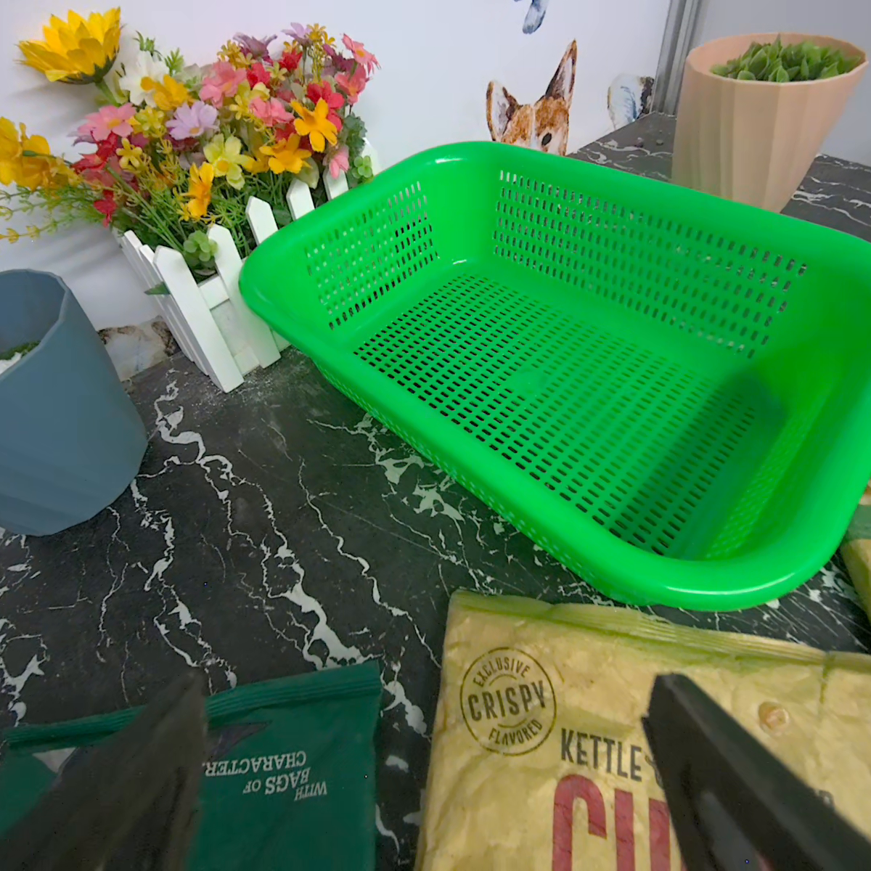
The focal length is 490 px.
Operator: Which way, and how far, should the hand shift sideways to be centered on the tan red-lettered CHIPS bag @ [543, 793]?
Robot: 1.8 inches to the right
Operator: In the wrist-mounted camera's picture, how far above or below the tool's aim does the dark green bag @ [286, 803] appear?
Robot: 5.7 inches down
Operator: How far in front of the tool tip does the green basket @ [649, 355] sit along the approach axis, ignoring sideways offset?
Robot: around 12.1 inches
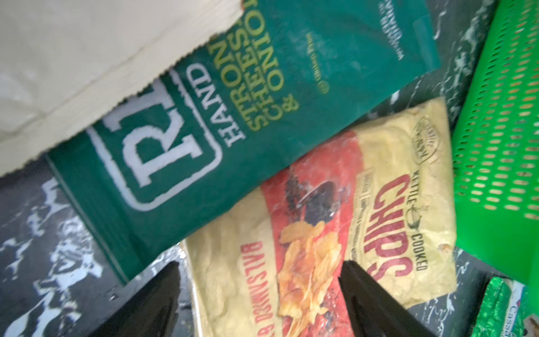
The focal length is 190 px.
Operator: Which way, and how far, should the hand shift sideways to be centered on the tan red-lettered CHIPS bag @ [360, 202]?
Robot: 3.2 inches to the right
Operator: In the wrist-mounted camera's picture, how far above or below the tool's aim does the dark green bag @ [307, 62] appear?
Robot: 3.5 inches up
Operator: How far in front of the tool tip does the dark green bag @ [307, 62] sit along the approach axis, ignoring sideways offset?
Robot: around 3.1 inches
